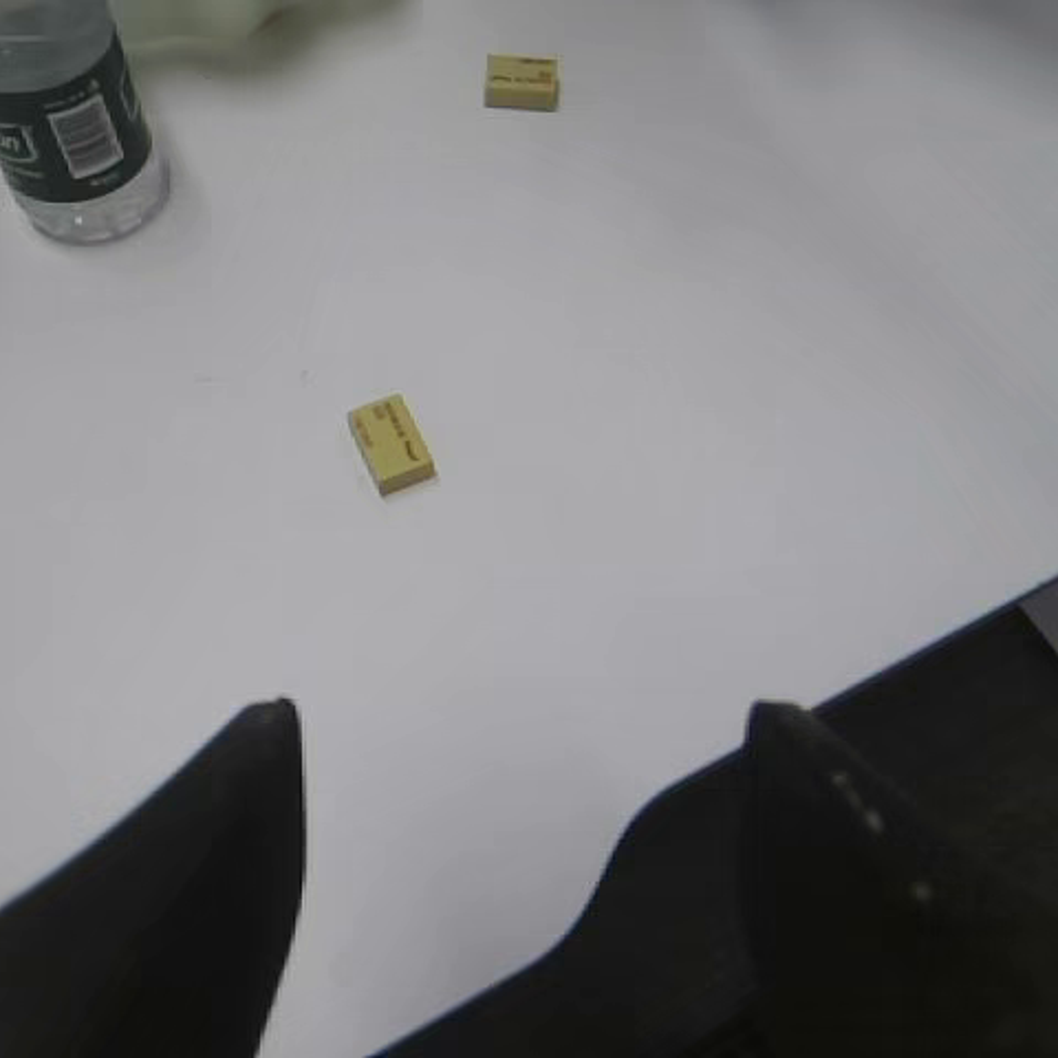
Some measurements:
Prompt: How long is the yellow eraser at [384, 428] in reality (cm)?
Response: 3.3 cm.

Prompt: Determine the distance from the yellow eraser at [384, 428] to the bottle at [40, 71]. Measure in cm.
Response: 16.7 cm.

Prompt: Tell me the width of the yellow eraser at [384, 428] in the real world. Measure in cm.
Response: 2.0 cm.

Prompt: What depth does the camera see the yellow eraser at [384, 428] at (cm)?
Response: 38.5 cm.

